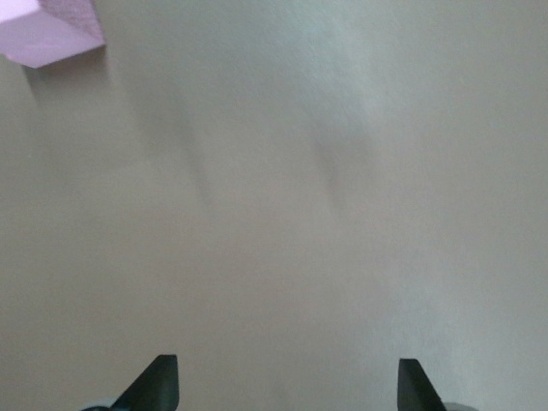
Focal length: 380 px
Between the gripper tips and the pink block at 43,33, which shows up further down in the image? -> The gripper tips are further down in the image.
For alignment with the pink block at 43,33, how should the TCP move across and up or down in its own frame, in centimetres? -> Move the gripper 16.6 cm left and 18.8 cm up.
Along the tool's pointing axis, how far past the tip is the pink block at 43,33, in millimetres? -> 97 mm in the pointing direction.
